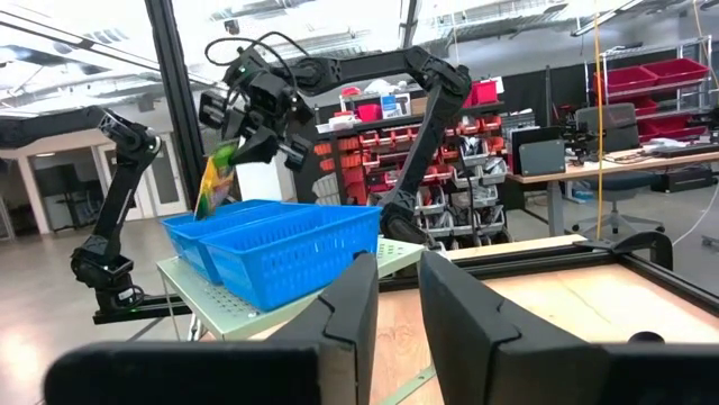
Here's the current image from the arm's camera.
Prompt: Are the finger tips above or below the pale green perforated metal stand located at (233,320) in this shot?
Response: above

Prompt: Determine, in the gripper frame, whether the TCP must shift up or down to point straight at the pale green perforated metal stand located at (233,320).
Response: down

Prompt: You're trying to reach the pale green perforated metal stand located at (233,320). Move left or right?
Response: left

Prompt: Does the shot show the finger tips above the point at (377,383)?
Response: yes

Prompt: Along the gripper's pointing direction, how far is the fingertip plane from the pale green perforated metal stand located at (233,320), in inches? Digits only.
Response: 5.8

